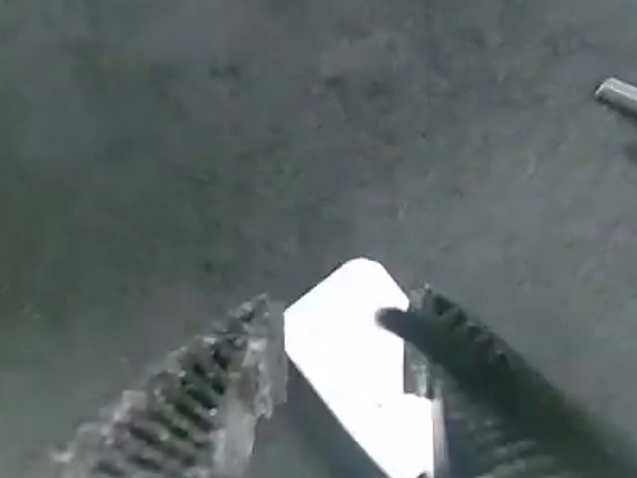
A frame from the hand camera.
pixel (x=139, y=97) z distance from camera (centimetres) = 17.8
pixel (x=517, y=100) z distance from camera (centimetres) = 19.7
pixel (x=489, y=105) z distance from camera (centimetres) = 19.6
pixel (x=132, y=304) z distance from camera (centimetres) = 18.5
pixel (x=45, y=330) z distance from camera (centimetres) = 18.2
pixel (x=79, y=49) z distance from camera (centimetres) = 17.4
